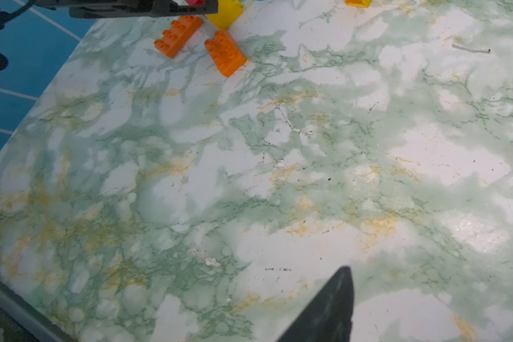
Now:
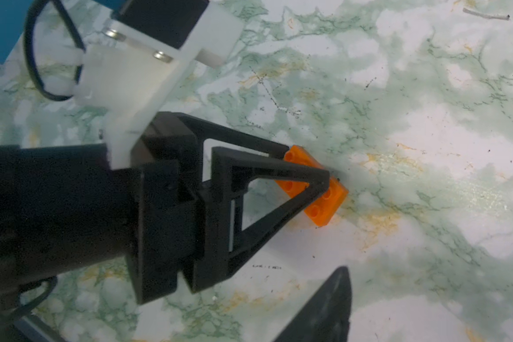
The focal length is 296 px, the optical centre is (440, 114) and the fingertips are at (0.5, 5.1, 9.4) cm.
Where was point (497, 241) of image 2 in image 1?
[481, 237]
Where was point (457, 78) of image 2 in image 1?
[447, 101]
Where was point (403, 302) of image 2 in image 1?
[400, 295]
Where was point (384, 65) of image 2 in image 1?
[385, 91]
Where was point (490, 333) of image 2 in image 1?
[475, 319]
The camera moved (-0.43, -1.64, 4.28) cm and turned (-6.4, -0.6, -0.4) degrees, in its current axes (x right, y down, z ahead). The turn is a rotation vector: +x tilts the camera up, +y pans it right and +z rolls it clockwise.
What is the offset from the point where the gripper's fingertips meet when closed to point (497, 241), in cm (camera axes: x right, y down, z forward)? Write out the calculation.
Match in image 1: (481, 237)
Lens distortion: small
Without the rotation = (481, 237) rotated by (6.4, 0.6, 0.4) degrees = (482, 200)
Disparity in y = 200 - 241 = -41 px
Pixels from centre = 200 - 114 = 86 px
Depth = (focal length × move down - pixels from centre × move ahead) / disparity = (296 × (-1.64) - 86 × 4.28) / (-41) = (-485.44 - 368.08) / (-41) = -853.52 / (-41) = 20.8 cm
Right of the camera ≈ 4.0 cm
Down from the camera ≈ 8.3 cm
Offset = (right, down, depth) - fingertips = (4.0, 8.3, 20.8) - (0.5, 5.1, 9.4) = (3.5, 3.2, 11.4) cm
Between the fingers? no
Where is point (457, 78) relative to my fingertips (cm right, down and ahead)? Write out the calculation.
Match in image 1: (447, 101)
Lens distortion: small, but non-square pixels can throw off triangulation
Estimated depth ≈ 24.7 cm
Right of the camera ≈ 1.5 cm
Down from the camera ≈ -2.8 cm
Offset = (right, down, depth) - fingertips = (1.5, -2.8, 24.7) - (0.5, 5.1, 9.4) = (1.0, -7.9, 15.3) cm
Between the fingers? no
